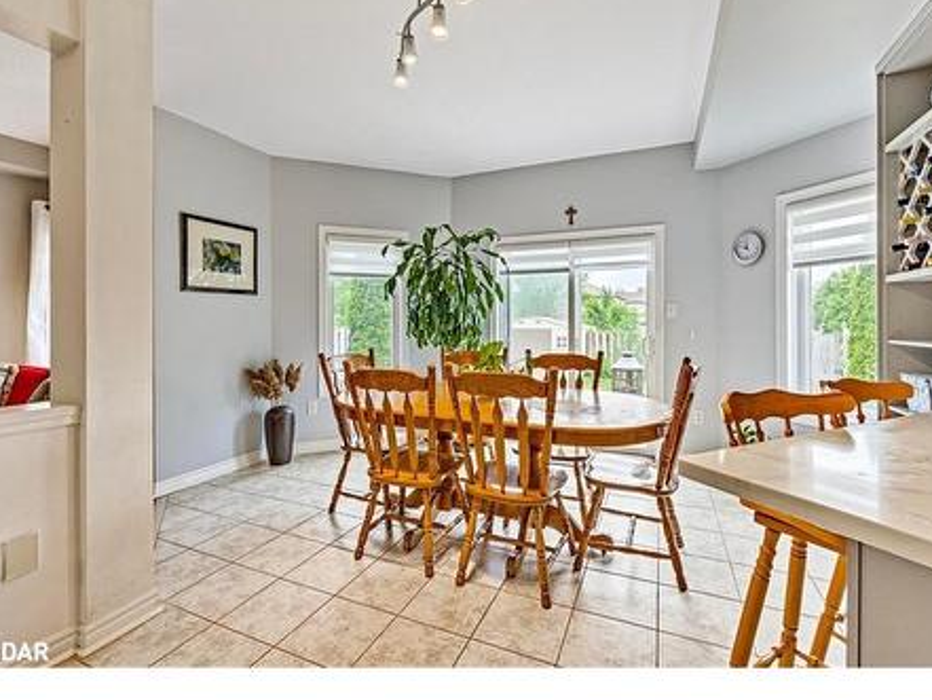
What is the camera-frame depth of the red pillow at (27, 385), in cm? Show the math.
Edge pixels: (4, 404), (49, 369)
Physical size across the view ≈ 30.5 cm
Size in pixels = √((49 - 4)² + (404 - 369)²) = 57 px
Focal length ≈ 480 px
Depth = focal length × physical size / size in pixels = 480 × 30.5 / 57 = 256.8 cm
